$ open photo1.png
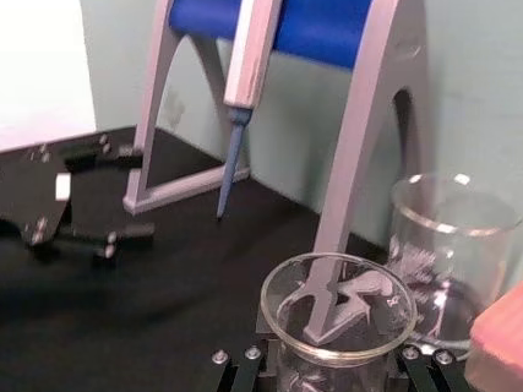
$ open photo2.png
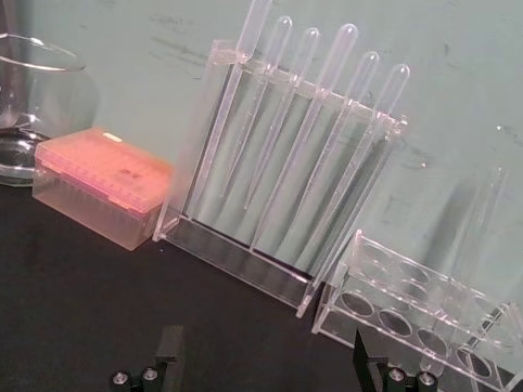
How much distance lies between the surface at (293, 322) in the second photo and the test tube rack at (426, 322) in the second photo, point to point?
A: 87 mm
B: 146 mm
B
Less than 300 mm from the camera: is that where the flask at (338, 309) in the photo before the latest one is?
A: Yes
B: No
A
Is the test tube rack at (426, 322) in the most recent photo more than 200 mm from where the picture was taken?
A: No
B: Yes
B
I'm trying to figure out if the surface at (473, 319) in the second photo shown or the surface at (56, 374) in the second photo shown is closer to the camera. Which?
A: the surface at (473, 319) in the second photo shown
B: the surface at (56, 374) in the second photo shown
B
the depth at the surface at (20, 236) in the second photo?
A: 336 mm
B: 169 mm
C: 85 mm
A
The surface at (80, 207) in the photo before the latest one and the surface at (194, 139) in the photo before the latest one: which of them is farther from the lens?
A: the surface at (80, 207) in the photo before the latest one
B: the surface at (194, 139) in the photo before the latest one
B
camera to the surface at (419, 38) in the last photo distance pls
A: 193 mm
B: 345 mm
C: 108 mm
B
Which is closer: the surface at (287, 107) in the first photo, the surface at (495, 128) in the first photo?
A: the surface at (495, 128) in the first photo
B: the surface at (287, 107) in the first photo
A
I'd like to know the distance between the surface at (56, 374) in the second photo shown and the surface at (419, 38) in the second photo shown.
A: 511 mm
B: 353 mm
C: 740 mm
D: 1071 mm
B
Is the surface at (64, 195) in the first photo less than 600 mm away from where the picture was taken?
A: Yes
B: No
A
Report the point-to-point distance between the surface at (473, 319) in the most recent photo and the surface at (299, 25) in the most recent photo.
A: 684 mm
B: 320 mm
B
